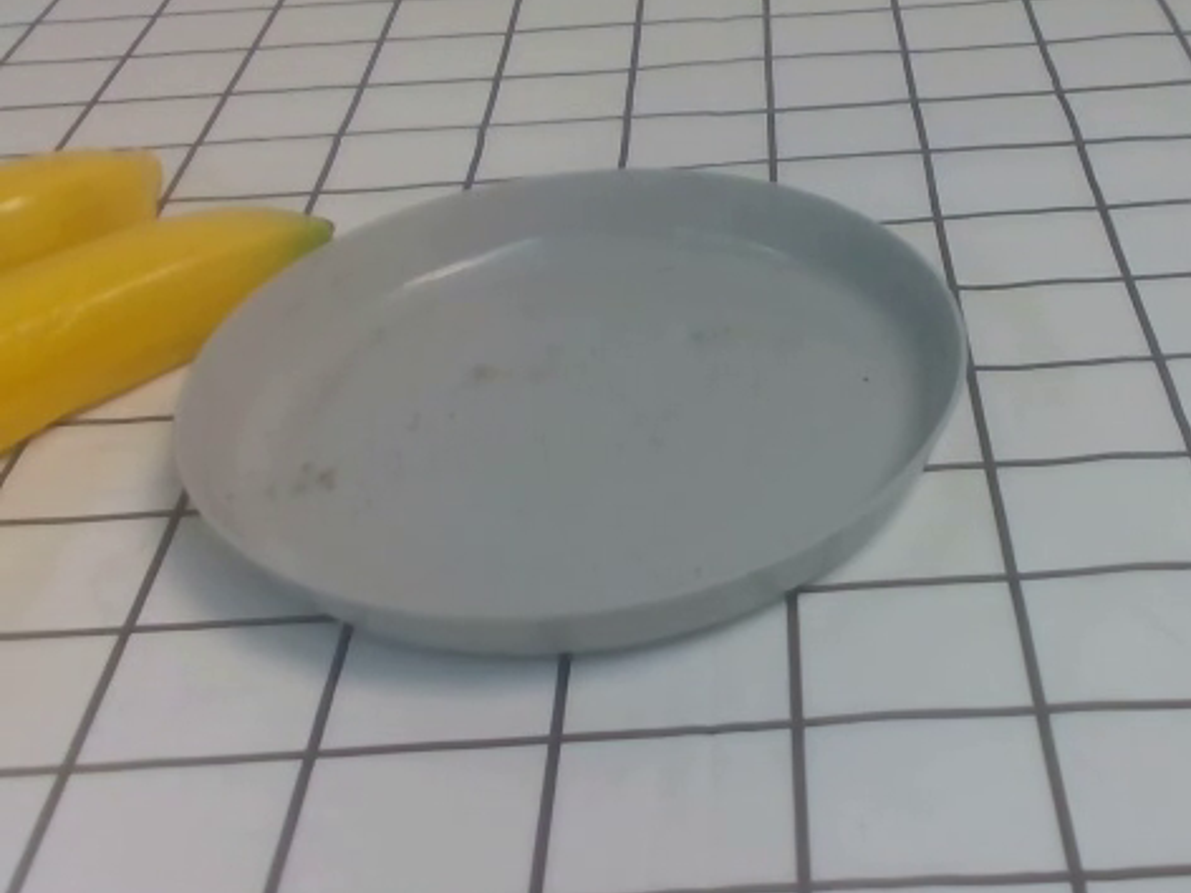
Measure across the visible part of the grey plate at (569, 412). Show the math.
True size ≈ 18.7 cm
Edge pixels: (178, 445), (961, 380)
Size in pixels = √((961 − 178)² + (445 − 380)²) = 786 px
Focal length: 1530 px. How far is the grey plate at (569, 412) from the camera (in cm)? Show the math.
Distance from the camera = focal length × true size ÷ size in pixels = 1530 × 18.7 ÷ 786 = 36.4 cm
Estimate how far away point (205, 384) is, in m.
0.38
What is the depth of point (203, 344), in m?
0.41
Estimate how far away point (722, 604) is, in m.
0.32
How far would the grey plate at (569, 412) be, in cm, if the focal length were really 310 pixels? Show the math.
Distance from the camera = focal length × true size ÷ size in pixels = 310 × 18.7 ÷ 786 = 7.4 cm
